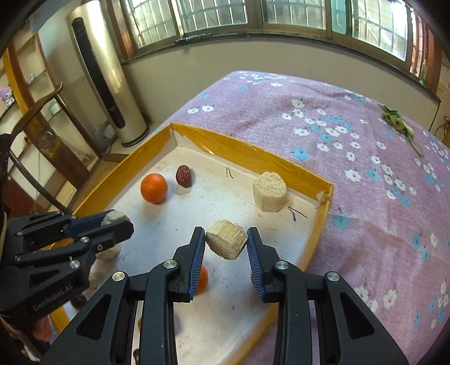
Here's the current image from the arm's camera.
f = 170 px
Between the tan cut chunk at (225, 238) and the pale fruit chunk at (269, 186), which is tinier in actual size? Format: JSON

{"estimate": "tan cut chunk"}

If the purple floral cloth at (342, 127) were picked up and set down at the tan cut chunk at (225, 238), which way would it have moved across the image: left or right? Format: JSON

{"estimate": "left"}

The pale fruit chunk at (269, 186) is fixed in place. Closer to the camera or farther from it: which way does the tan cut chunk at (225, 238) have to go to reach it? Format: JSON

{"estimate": "farther"}

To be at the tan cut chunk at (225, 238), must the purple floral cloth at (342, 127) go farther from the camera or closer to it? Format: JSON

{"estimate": "closer"}

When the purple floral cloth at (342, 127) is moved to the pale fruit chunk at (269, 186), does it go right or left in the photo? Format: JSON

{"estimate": "left"}

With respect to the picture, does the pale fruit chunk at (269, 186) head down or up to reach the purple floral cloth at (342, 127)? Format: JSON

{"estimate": "up"}

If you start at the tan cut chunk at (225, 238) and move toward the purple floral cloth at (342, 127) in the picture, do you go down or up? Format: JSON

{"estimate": "up"}

